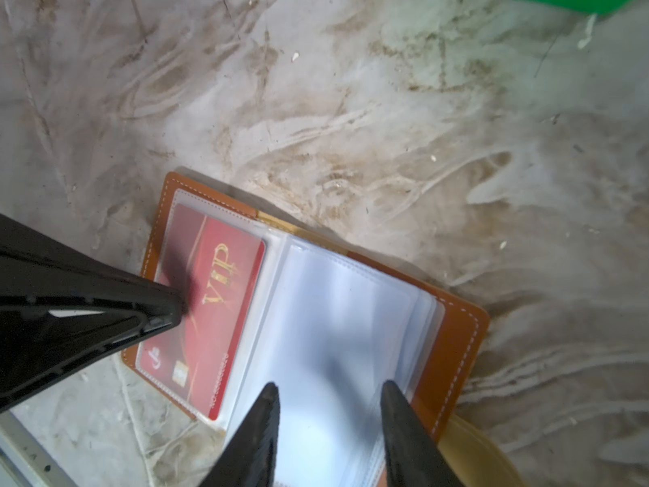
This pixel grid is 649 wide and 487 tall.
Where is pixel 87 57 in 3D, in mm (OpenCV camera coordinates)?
(-141, -104, 165)

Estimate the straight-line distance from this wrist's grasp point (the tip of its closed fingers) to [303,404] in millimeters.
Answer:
29

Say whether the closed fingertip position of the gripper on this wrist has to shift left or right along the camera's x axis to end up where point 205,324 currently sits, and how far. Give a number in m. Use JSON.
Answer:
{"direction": "left", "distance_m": 0.060}

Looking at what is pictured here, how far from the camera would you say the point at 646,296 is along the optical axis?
8.8 cm

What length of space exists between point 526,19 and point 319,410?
162 mm

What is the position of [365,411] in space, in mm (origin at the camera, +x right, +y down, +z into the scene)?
(17, 63, 110)

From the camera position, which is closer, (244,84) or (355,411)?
(355,411)

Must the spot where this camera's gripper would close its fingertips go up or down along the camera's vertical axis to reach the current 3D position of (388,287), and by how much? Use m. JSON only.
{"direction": "up", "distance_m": 0.034}

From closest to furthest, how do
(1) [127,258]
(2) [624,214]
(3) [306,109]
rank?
(2) [624,214] < (3) [306,109] < (1) [127,258]

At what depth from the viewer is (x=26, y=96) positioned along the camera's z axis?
0.183m

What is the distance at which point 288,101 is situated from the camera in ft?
0.414

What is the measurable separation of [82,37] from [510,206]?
247 mm

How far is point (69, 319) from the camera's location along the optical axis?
0.430 feet

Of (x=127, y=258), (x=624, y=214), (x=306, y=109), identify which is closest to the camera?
(x=624, y=214)

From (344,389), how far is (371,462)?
28 millimetres

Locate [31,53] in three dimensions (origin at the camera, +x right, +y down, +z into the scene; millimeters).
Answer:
(-190, -115, 181)

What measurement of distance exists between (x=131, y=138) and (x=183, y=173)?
0.042m

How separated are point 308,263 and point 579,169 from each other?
0.103m

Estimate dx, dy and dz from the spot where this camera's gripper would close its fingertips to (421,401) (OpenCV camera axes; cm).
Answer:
(3.4, 0.6, 0.8)

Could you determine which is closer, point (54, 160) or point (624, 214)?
point (624, 214)

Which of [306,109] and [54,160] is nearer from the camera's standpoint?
[306,109]

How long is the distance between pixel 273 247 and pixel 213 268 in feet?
0.106

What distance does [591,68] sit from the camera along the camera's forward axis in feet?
0.300

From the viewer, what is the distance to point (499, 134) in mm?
100

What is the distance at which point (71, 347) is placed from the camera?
4.64 inches

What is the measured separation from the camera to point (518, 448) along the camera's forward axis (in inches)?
3.93

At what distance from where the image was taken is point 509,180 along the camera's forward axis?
0.099 meters
